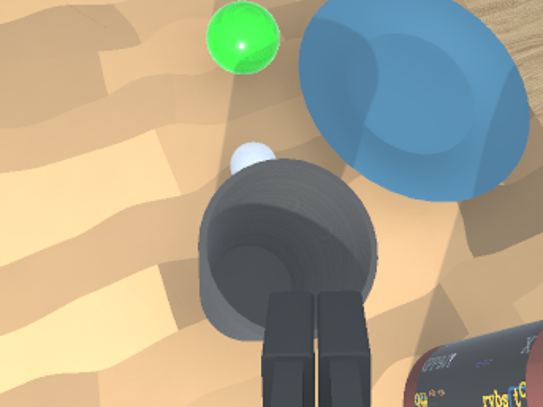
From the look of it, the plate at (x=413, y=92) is 404mm from the camera.
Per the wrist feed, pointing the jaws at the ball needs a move up.
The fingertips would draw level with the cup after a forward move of 154mm.
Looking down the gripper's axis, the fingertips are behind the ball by 208mm.
